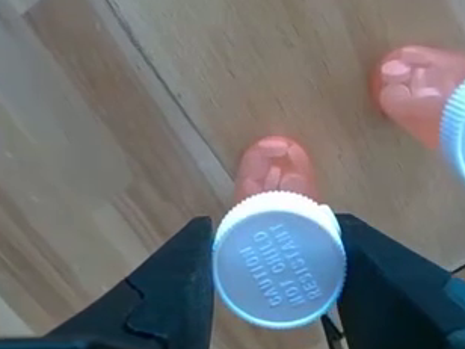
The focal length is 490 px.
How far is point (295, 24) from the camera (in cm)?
14.0
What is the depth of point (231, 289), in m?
0.095
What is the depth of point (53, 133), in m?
0.296
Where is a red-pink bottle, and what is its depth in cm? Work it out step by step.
Location: (270, 162)
Edge pixels: (238, 168), (312, 167)
Span in pixels = √((312 - 238)² + (168 - 167)²) = 74 px
Real span ≈ 2.3 cm
Depth = focal length × real span / span in pixels = 490 × 2.3 / 74 = 15.2 cm
